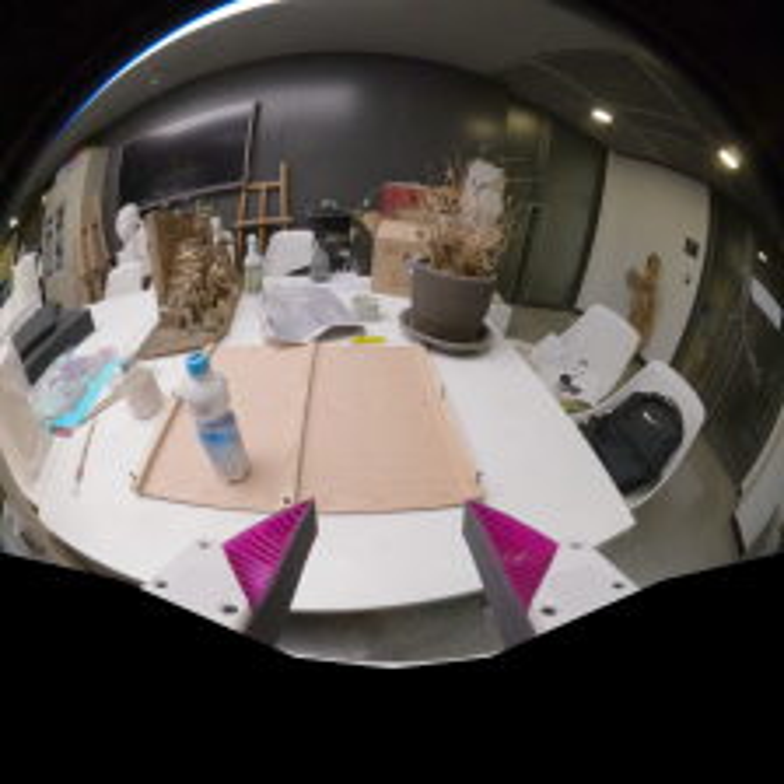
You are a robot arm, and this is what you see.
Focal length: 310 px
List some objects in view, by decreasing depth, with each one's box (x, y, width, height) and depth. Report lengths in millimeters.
1. wooden easel: [234, 161, 60, 101]; 2084 mm
2. white chair: [262, 231, 53, 45]; 1802 mm
3. white chair: [560, 304, 80, 98]; 1293 mm
4. cardboard box: [371, 220, 59, 78]; 998 mm
5. plastic water bottle: [245, 234, 17, 60]; 948 mm
6. white cup: [354, 294, 28, 28]; 883 mm
7. black backpack: [581, 392, 101, 102]; 822 mm
8. brown wooden sculpture: [140, 210, 102, 147]; 673 mm
9. wooden board: [136, 343, 347, 171]; 551 mm
10. white cup: [119, 368, 45, 52]; 445 mm
11. plastic water bottle: [182, 350, 66, 133]; 322 mm

